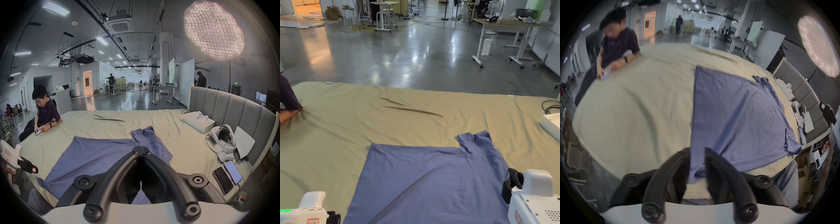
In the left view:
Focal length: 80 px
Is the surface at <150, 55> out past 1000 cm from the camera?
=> no
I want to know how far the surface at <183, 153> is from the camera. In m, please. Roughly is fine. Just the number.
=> 0.39
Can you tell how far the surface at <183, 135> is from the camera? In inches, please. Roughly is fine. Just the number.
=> 21
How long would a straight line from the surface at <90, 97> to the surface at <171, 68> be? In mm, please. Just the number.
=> 5592
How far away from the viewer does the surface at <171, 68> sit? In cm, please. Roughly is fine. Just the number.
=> 374
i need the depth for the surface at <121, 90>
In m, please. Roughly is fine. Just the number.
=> 6.60
